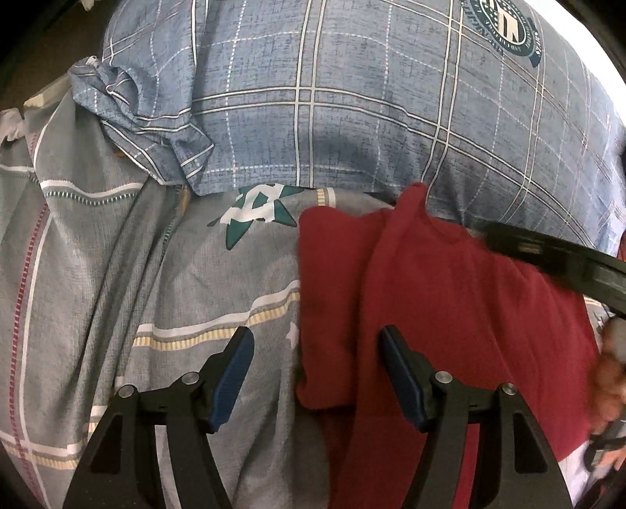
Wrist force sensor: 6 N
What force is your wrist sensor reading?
My wrist force sensor is reading 6 N.
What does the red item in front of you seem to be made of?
Soft fabric
how far away is the big blue checked pillow at (352,118) from the camera in this shot
[mm]
203 millimetres.
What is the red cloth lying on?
The red cloth is lying on a grey patterned sheet.
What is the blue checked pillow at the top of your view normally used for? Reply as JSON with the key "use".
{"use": "resting the head on"}
How much distance separates the camera from the spot at pixel (226,305) in mm?
164 millimetres.
